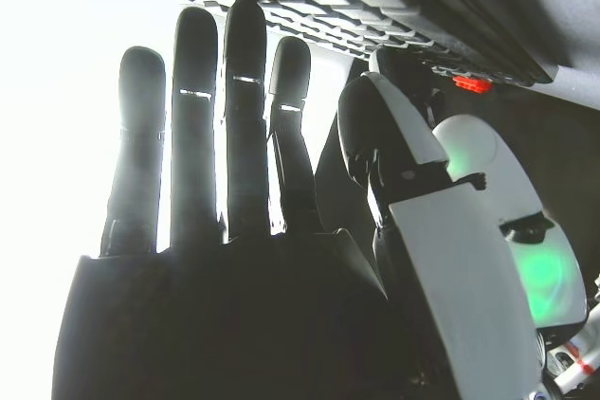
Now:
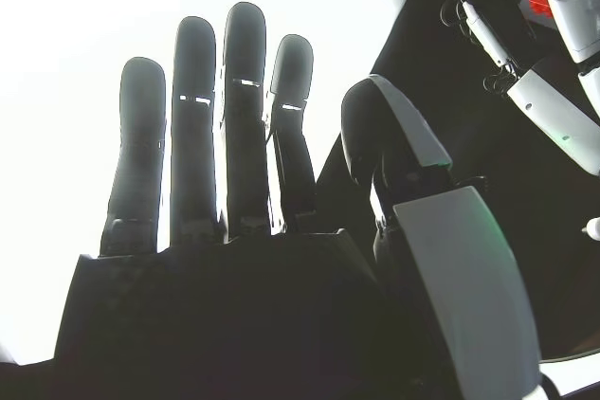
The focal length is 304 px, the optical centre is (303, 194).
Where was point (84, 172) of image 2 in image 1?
[43, 290]
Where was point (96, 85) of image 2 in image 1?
[41, 214]
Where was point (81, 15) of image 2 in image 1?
[17, 159]
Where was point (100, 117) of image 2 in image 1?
[49, 240]
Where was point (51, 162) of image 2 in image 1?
[9, 286]
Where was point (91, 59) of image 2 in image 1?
[33, 193]
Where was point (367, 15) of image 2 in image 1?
[310, 95]
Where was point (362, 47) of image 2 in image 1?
[312, 124]
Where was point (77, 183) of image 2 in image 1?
[37, 300]
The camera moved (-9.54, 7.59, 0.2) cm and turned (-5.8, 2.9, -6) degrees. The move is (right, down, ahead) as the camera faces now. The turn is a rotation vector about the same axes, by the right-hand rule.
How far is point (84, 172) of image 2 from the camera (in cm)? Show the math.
Same point in image 1: (43, 290)
Lens distortion: too large to triangulate
Depth by eye ≈ 35.9 cm
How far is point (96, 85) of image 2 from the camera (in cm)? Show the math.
Same point in image 1: (41, 214)
Lens distortion: too large to triangulate
Depth by eye ≈ 32.0 cm
